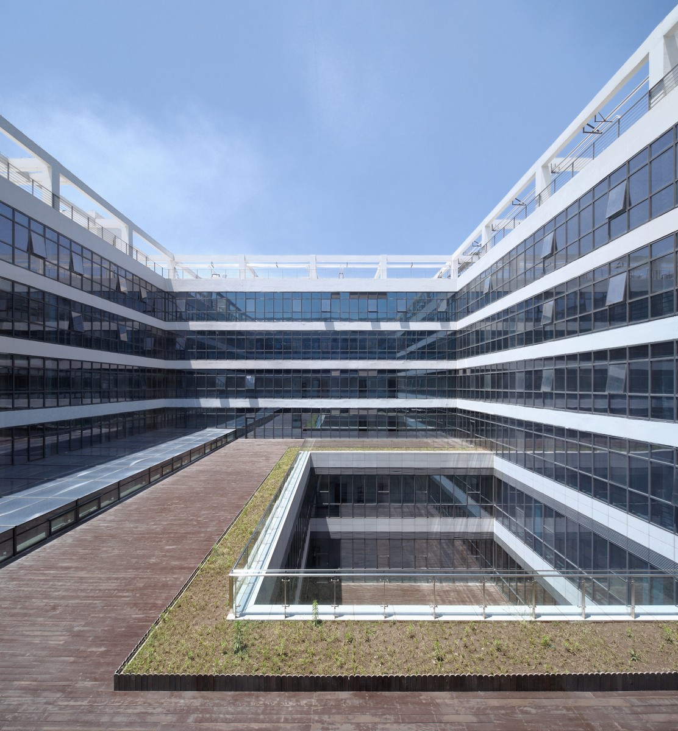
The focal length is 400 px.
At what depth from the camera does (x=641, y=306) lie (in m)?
12.9

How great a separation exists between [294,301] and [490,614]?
28993 mm

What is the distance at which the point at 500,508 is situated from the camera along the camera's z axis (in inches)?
924

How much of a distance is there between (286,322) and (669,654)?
30201 millimetres

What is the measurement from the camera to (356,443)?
2702 cm

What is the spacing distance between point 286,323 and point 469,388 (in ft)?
51.9

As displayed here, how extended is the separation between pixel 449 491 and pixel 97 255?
26.5 metres

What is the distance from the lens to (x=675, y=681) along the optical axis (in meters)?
6.71

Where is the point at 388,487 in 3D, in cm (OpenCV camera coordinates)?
(311, 771, 2522)

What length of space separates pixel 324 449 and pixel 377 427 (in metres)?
9.32

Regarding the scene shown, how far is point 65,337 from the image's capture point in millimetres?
21750

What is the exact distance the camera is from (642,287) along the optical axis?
42.2ft

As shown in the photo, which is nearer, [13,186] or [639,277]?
[639,277]

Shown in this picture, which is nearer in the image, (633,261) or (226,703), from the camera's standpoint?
(226,703)

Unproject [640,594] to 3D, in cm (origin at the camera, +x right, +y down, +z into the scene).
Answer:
(640, 487, 845)

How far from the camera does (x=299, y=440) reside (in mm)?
30609

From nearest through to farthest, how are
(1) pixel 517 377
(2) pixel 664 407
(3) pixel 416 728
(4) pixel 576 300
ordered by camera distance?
(3) pixel 416 728
(2) pixel 664 407
(4) pixel 576 300
(1) pixel 517 377

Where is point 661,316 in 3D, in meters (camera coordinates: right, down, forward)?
(9.79, -1.49, 12.09)

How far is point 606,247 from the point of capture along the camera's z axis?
14570mm

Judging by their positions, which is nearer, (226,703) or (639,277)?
(226,703)

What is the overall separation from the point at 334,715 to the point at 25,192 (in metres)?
23.5

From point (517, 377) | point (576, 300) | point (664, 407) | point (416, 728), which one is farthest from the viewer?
point (517, 377)

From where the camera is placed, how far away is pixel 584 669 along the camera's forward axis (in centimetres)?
677
